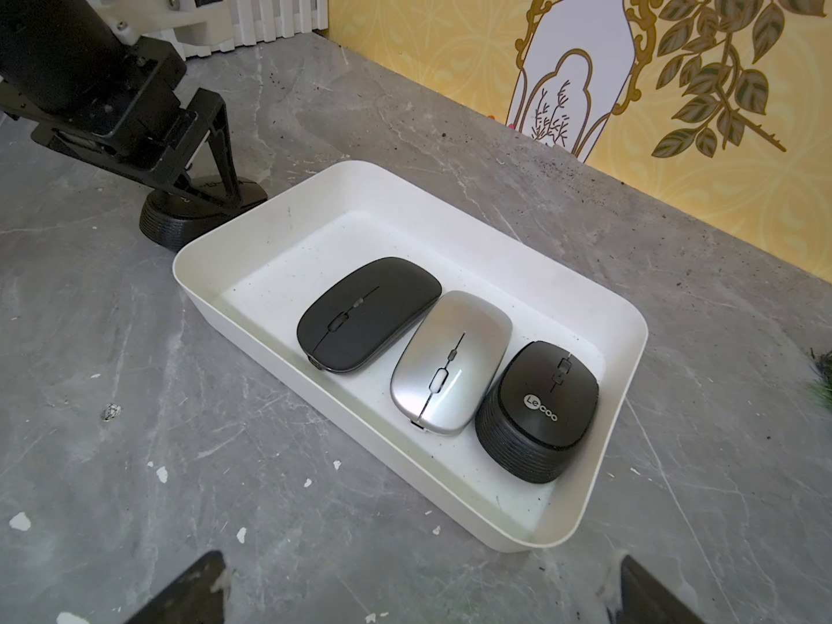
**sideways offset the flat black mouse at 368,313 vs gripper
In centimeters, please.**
left: 2.6 cm

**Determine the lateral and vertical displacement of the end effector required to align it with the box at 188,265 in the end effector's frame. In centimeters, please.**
left: 14.4 cm, then up: 1.9 cm

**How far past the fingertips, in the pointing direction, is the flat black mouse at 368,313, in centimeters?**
~18.8 cm

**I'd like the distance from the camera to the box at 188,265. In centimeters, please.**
~25.8 cm

